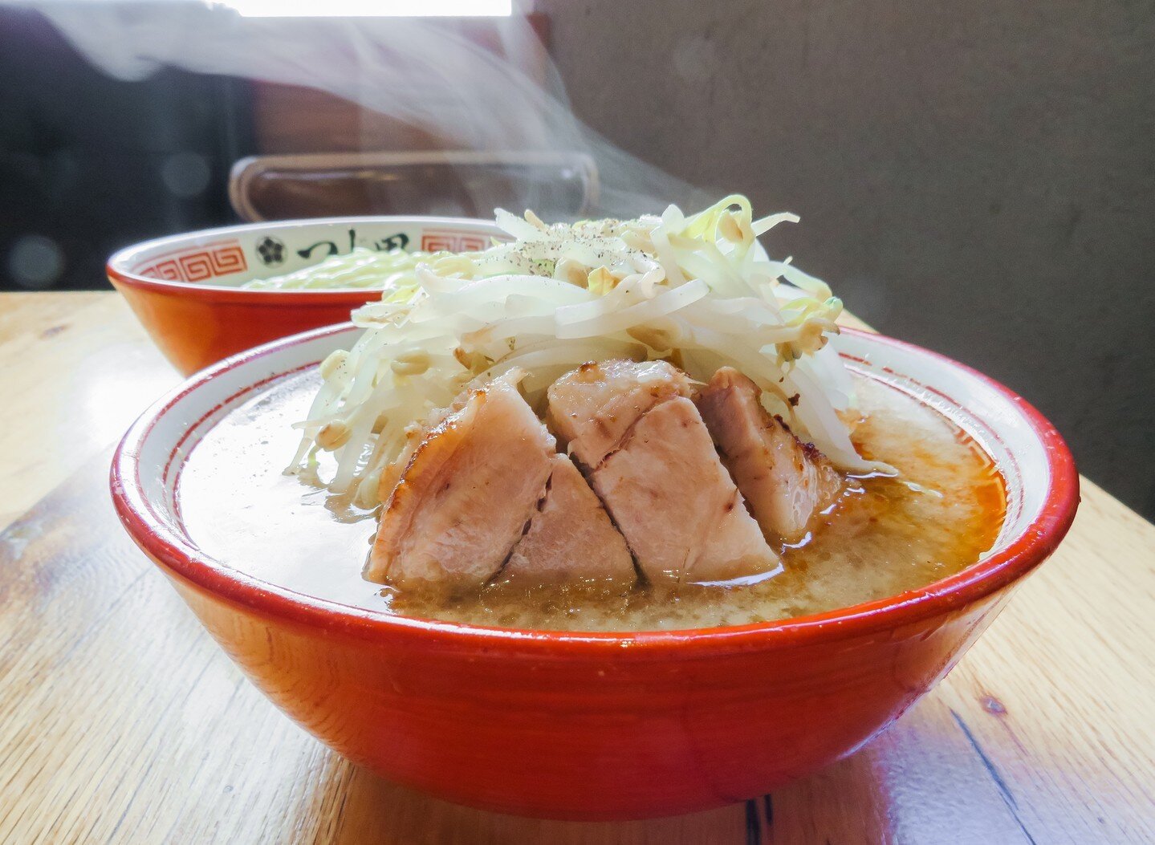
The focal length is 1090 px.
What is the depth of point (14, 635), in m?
0.272
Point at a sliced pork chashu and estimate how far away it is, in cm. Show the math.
Position in the image: (657, 473)
Edge pixels: (583, 366), (734, 576)
Size in pixels = √((734 - 583)² + (576 - 366)²) = 259 px
Actual size ≈ 5.3 cm
Depth = focal length · actual size / size in pixels = 1090 · 5.3 / 259 = 22.3 cm
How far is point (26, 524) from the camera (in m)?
0.325
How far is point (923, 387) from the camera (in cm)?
30.3
